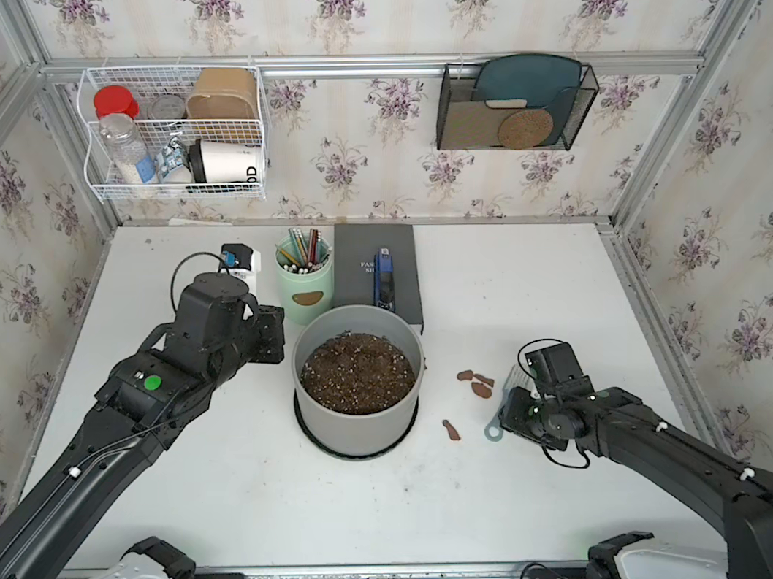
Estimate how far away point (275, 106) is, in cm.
105.7
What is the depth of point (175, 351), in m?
0.53
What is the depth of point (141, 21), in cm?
92.5
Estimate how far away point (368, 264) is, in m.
1.10
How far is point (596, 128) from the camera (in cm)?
110.0
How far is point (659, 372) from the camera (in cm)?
98.2
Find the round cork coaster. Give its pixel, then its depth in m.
(521, 130), 0.992 m
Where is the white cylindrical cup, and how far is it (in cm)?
(210, 163), 93.7 cm
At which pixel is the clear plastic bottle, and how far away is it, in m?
(125, 155), 0.922 m
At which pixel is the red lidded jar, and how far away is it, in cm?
(112, 99), 93.2 cm
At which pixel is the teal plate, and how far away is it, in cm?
(546, 82), 95.0 cm
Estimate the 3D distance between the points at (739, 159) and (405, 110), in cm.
60.1
